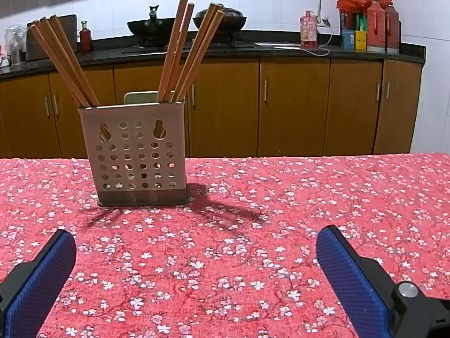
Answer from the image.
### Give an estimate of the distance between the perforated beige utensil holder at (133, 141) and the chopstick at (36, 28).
approx. 18.1 centimeters

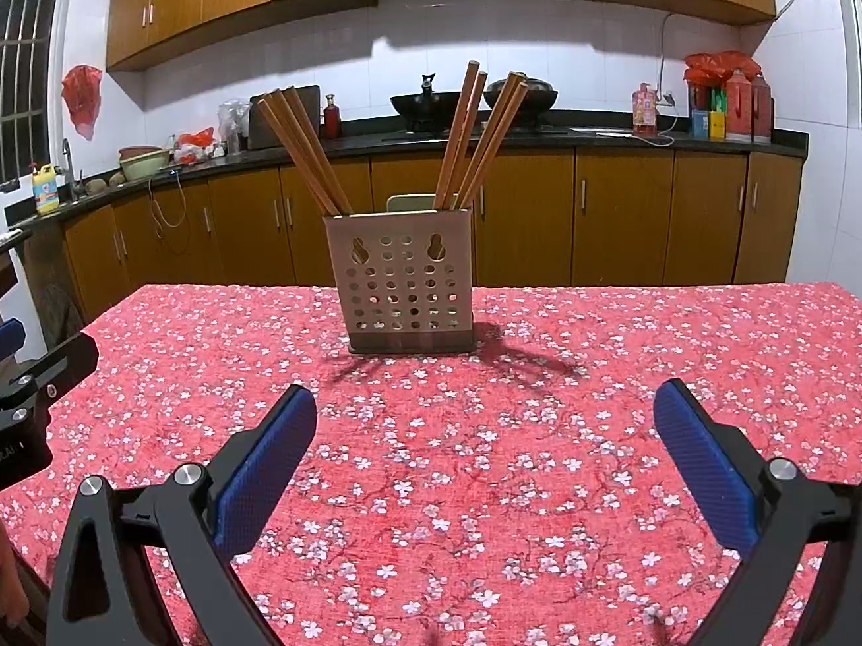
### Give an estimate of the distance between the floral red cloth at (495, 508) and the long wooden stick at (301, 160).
approx. 29.5 centimeters

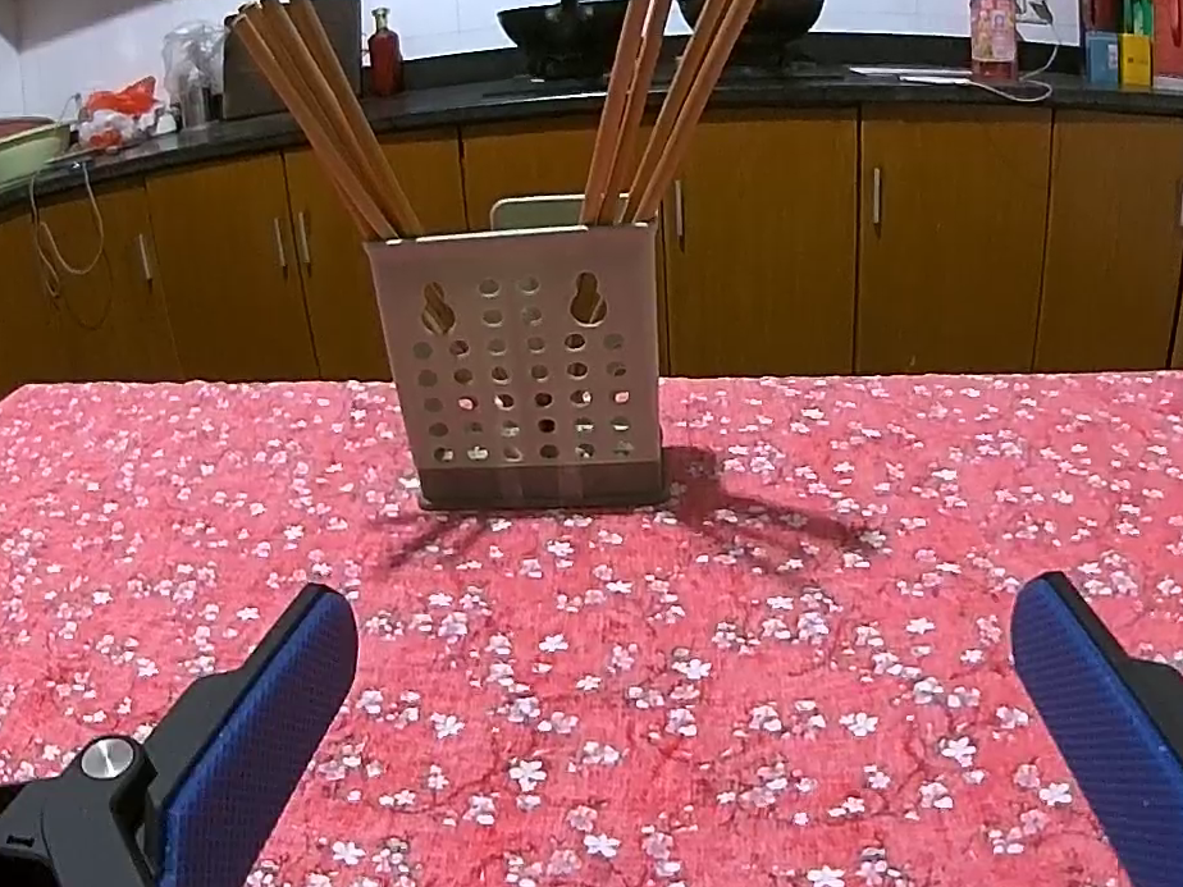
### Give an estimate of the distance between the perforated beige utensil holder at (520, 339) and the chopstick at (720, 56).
approx. 15.5 centimeters

